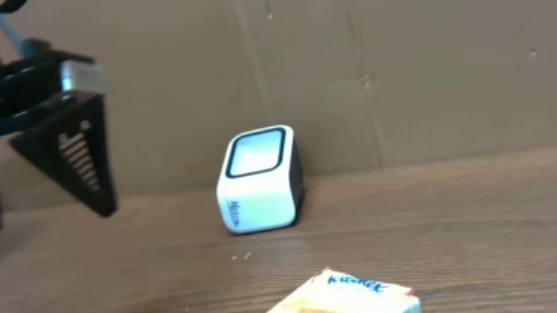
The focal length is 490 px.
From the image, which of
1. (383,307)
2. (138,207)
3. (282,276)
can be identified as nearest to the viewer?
(383,307)

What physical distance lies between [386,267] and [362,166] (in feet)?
0.79

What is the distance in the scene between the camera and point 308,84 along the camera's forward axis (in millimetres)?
637

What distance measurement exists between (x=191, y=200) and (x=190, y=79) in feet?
0.58

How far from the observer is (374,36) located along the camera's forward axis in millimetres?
580

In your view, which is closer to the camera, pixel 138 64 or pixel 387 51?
pixel 387 51

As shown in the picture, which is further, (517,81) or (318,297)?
(517,81)

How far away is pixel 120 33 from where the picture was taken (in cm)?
71.5

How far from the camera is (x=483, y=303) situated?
351 millimetres

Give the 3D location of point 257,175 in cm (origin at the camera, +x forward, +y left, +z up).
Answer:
(56.4, 2.3, -2.2)

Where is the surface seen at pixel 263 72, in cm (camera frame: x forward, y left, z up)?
(65.4, 1.8, 11.0)

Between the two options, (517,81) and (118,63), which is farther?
(118,63)

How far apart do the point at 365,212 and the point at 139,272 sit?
10.66 inches

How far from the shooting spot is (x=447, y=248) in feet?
1.41

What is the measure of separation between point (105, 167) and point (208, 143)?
407mm

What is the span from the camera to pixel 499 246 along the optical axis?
40.7 centimetres

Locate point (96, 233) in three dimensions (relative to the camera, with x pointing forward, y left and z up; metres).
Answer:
(0.725, 0.265, -0.114)

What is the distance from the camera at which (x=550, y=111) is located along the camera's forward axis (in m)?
0.54

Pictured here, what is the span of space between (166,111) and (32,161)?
460mm

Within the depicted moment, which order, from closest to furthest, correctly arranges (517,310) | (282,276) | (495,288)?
1. (517,310)
2. (495,288)
3. (282,276)

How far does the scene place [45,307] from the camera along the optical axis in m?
0.56

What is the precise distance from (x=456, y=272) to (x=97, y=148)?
29.5cm

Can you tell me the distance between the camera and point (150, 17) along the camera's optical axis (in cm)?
68.5
